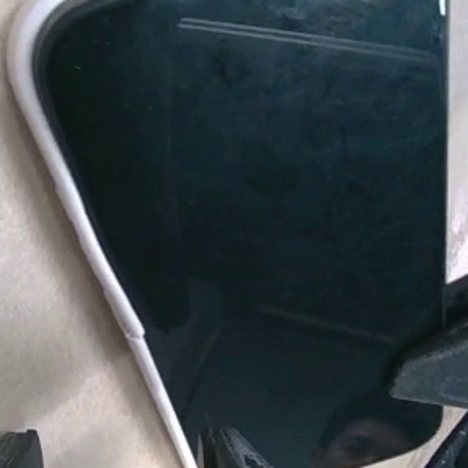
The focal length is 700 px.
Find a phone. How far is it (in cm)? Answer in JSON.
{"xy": [227, 62], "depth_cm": 12.4}
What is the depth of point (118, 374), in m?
0.17
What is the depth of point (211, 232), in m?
0.14
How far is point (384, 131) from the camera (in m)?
0.14
